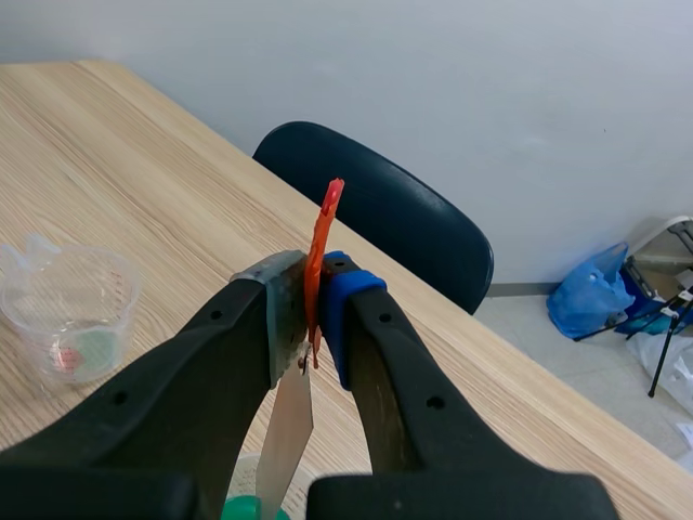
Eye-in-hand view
Question: Next: depth of the spot at pixel (610, 323) minus depth of the spot at pixel (95, 386). Roughly is fine.
Answer: about 142cm

Question: Next: depth of the spot at pixel (201, 36) minus depth of the spot at pixel (551, 381). Roughly is fine.
Answer: about 26cm

Question: Next: depth of the spot at pixel (208, 30) minus depth of the spot at pixel (592, 439). Roughly is fine.
Answer: about 30cm

Question: Range to the spot at pixel (666, 88)? Roughly is fine.
Answer: about 120cm

Question: Give me the direct distance from the spot at pixel (666, 88) to the spot at pixel (95, 386). Roughly is fine.
Answer: about 152cm

